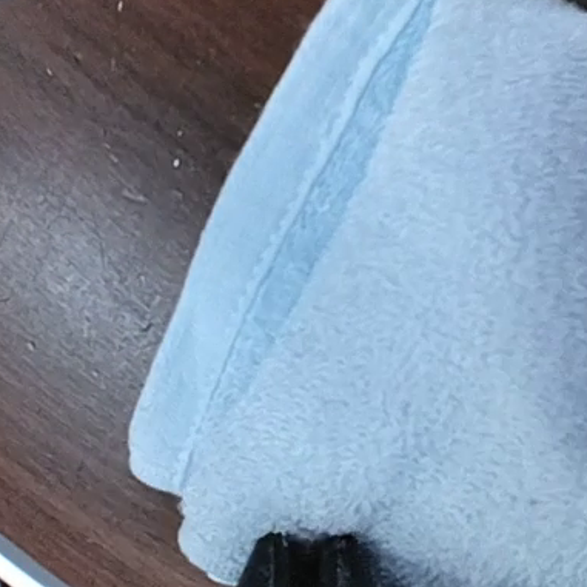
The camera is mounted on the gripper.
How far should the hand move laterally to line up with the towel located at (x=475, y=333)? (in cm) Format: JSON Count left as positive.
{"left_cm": -3.2}
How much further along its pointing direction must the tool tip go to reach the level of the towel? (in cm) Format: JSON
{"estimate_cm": 1.9}
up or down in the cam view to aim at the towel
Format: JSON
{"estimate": "up"}
